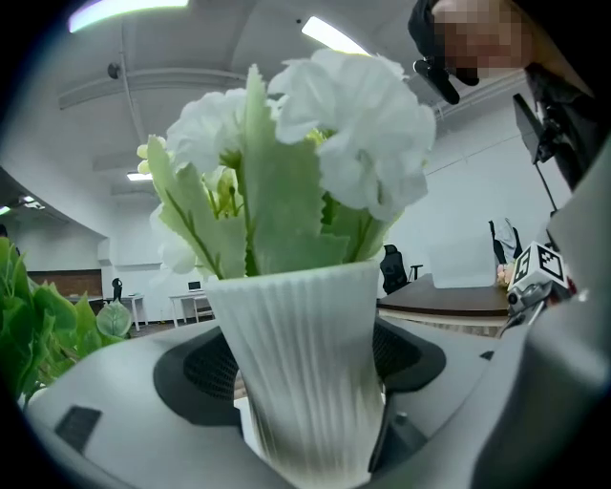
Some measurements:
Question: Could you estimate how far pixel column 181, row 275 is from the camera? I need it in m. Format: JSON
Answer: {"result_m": 2.83}

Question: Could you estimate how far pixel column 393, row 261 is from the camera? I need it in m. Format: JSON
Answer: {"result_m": 2.33}

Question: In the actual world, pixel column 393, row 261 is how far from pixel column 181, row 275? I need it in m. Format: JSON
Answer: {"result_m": 4.65}

